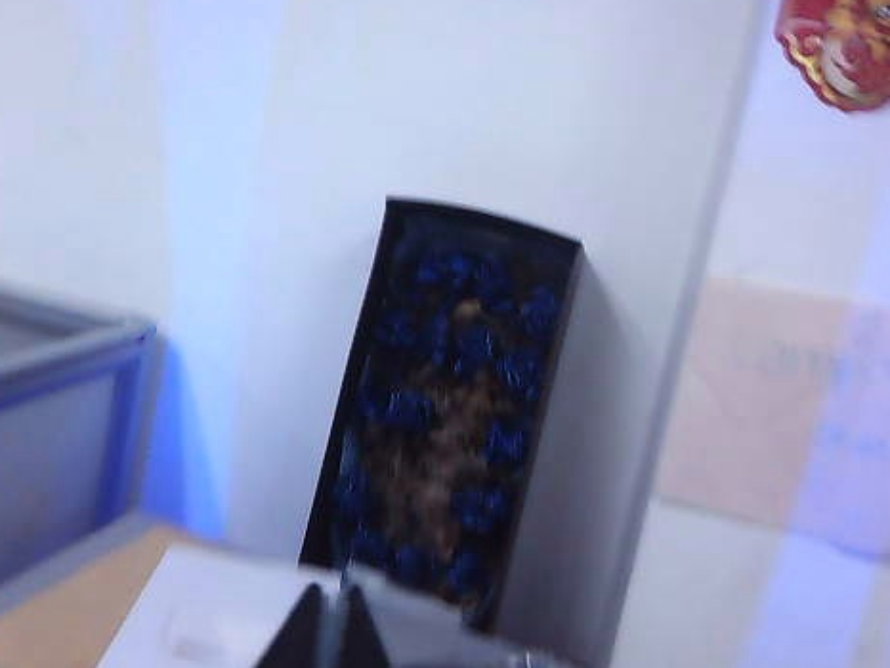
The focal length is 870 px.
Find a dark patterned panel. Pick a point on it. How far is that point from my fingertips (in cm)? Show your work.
Where the fingertips would meet: at (330, 583), depth: about 9.6 cm
Dark patterned panel: at (457, 403), depth: about 92.9 cm
Forward = object depth - fingertip depth = 92.9 - 9.6 = 83.3 cm
Right of the fingertips: about 5.8 cm
Down from the fingertips: about 13.2 cm
Straight-line distance = sqrt(forward^2 + right^2 + down^2) = sqrt(83.3^2 + 5.8^2 + 13.2^2) = 84.5 cm
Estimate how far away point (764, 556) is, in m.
0.770
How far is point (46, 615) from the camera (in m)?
0.611
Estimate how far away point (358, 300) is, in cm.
104.3
